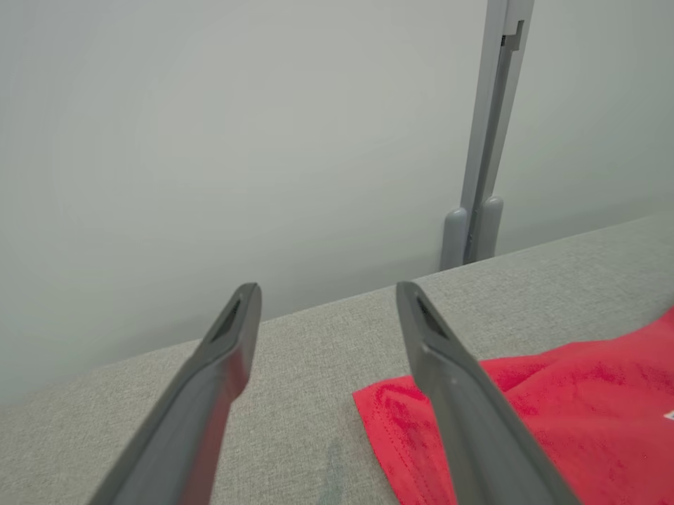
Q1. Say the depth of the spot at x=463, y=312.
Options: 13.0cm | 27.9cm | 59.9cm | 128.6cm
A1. 27.9cm

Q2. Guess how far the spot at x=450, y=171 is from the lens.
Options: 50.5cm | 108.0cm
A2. 50.5cm

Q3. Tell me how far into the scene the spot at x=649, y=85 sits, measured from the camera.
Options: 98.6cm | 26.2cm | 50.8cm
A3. 50.8cm

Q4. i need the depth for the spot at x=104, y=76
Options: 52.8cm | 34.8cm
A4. 34.8cm

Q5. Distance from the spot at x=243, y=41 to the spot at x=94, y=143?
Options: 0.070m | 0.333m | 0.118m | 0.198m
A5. 0.198m

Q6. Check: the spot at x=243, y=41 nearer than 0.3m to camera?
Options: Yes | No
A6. No

